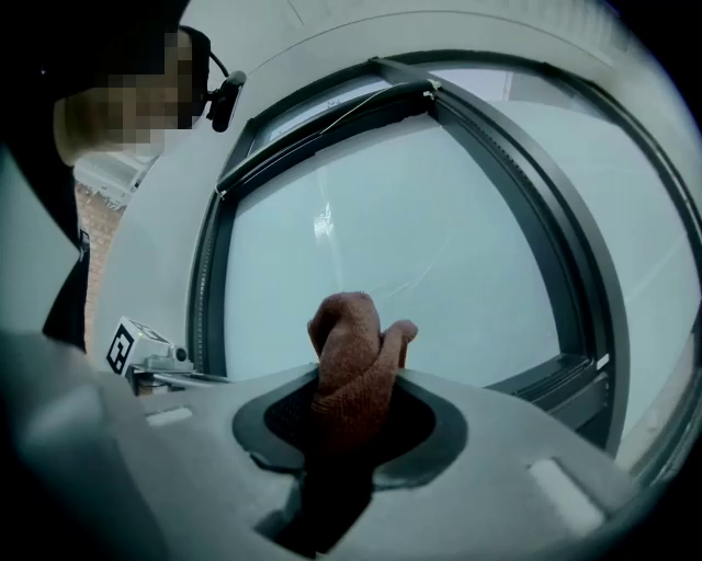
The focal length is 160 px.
<question>the point at 451,281 vs the reddish cloth seen at 350,351, which is further away</question>
<answer>the point at 451,281</answer>
<question>The point at 425,185 is how far from the camera?</question>
<answer>0.336 metres</answer>
<question>Distance of the point at 386,309 from camera < 0.15 metres? Return a boolean.</question>
<answer>false</answer>
<question>Check which of the point at 299,160 and the point at 217,305 is farther from the camera.</question>
<answer>the point at 299,160</answer>
<question>In the actual world, the point at 299,160 is how far from the point at 215,376?</question>
<answer>0.743 metres</answer>
